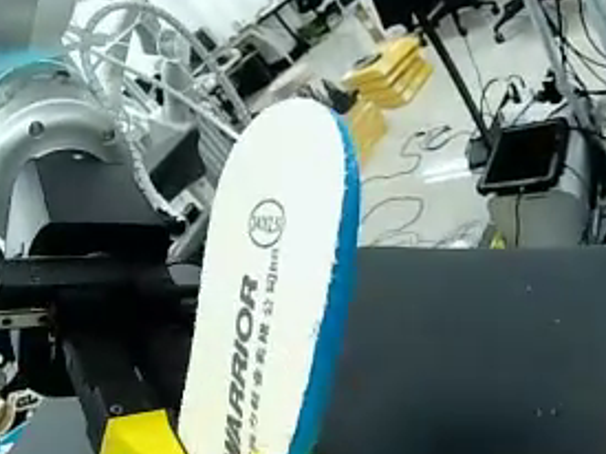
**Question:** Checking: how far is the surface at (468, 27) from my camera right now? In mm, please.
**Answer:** ~2973 millimeters

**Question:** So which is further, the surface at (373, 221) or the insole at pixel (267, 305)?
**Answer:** The surface at (373, 221)

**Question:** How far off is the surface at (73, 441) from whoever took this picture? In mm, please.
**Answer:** ~394 millimeters

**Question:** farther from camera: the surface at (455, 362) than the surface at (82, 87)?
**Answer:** No

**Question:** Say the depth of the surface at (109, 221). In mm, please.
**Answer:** ~182 millimeters

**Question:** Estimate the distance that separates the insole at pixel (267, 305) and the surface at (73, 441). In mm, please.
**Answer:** ~414 millimeters

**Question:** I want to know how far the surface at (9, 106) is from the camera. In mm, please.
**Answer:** ~229 millimeters

